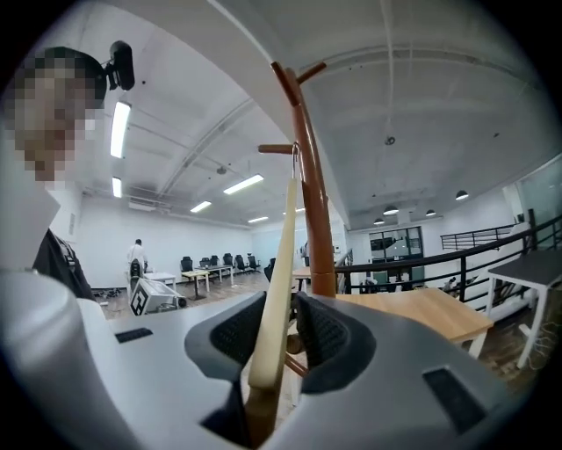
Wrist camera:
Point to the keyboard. not in view
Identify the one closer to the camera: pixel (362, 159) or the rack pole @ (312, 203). the rack pole @ (312, 203)
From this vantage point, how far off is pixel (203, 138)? approx. 198 cm
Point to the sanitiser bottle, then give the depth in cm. not in this picture
